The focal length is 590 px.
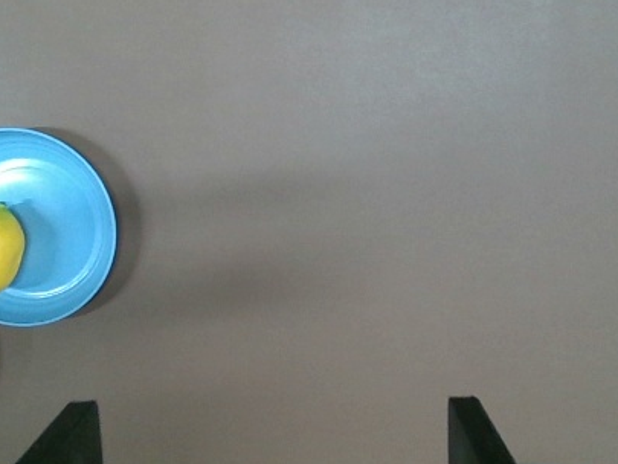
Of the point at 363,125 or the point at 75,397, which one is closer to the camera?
the point at 363,125

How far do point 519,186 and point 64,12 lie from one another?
1.564ft

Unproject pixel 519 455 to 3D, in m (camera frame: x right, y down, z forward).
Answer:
(0.223, 0.236, 0.636)

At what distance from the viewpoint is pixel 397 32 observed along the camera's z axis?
0.553 metres

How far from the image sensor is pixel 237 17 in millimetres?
556

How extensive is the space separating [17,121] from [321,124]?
0.304m

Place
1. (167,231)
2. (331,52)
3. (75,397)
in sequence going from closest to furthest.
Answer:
(331,52) < (167,231) < (75,397)

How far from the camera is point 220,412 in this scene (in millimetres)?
640

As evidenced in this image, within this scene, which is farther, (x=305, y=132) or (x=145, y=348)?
(x=145, y=348)

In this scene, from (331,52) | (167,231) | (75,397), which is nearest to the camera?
(331,52)

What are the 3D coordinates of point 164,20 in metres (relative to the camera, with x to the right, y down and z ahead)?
(-0.140, -0.205, 0.559)

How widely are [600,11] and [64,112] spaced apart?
529mm

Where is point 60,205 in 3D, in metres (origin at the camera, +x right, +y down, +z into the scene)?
(-0.248, -0.027, 0.589)

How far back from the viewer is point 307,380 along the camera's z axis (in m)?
0.628

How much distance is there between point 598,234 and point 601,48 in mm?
182

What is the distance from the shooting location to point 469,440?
13.0cm

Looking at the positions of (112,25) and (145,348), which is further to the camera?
(145,348)

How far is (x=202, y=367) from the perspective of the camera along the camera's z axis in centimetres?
63.0

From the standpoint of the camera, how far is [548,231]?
586 mm

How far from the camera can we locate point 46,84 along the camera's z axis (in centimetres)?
57.6

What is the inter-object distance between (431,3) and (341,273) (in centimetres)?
27.8

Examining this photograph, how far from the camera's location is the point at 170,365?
0.631 meters

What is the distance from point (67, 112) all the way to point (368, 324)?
0.370 meters
